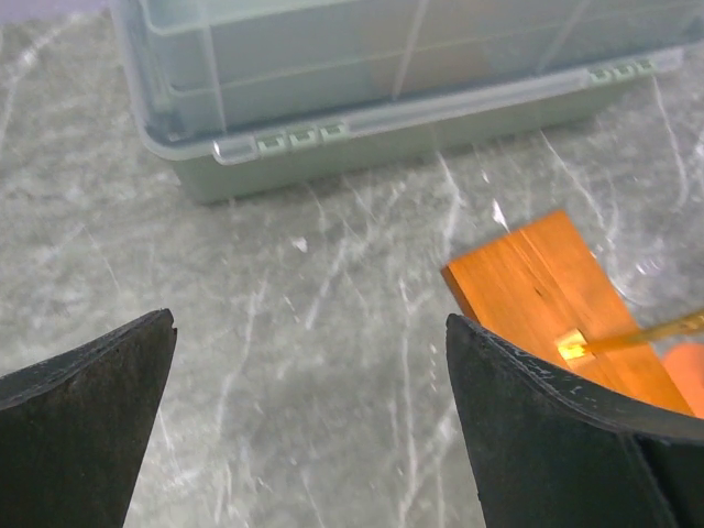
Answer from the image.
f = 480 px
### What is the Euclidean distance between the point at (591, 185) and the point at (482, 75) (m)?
0.197

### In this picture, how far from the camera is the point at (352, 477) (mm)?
343

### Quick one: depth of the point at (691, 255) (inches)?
17.6

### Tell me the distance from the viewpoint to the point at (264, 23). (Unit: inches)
8.9

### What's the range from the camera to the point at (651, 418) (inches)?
2.9

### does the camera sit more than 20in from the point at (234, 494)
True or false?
False.

